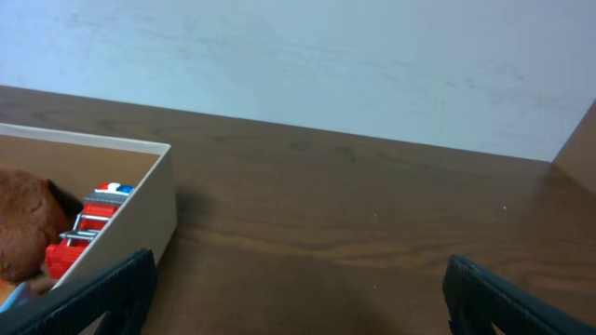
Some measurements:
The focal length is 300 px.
How far must the arm move sideways so the gripper is aligned with the box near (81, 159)? -> left by 206 mm
I need the approach-axis distance from the fingertips to the box. -> 190 mm
distance from camera to the brown plush toy? -> 238 mm
